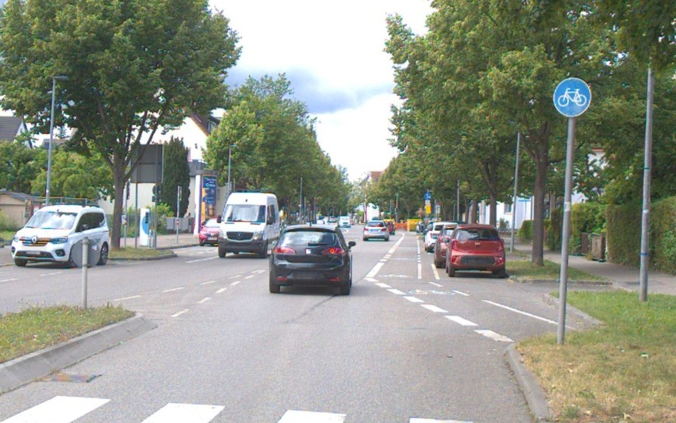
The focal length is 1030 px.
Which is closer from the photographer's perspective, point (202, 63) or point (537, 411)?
point (537, 411)

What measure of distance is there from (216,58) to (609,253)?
1647 centimetres

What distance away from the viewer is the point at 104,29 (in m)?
35.2

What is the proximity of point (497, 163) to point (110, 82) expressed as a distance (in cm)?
2451

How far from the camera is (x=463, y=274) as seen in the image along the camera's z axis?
3044 cm

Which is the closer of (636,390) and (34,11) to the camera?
(636,390)

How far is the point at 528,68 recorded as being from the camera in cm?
2915

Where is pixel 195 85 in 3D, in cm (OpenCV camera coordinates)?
(-552, -468, 3990)

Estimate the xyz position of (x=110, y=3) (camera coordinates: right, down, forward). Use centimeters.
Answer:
(-800, -699, 3595)

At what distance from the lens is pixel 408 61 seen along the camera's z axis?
33.6 m

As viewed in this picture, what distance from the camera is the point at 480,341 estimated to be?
13356 mm

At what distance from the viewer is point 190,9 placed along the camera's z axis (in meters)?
37.8

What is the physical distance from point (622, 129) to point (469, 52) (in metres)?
6.37

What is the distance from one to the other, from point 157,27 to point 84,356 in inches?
1064

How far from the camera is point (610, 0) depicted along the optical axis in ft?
50.8

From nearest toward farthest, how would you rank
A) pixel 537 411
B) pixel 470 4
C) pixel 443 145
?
pixel 537 411 < pixel 470 4 < pixel 443 145

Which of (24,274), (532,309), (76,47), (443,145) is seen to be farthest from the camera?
(443,145)

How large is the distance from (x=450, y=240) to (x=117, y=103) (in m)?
15.9

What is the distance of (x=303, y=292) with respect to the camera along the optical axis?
71.9 ft

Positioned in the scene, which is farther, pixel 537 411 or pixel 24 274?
pixel 24 274

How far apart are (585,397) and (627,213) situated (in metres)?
28.3

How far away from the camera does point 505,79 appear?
29.0 meters

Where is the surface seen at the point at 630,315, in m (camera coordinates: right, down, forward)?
(4.32, 1.47, 15.80)
